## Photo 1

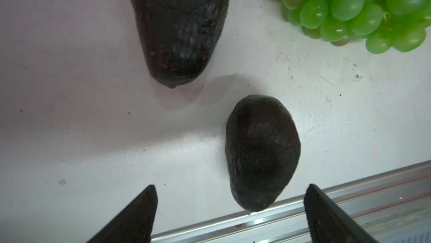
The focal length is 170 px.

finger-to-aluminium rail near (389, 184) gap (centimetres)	23.9
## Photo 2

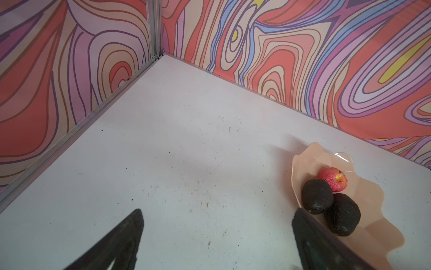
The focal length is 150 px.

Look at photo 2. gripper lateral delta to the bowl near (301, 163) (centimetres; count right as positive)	+22.2
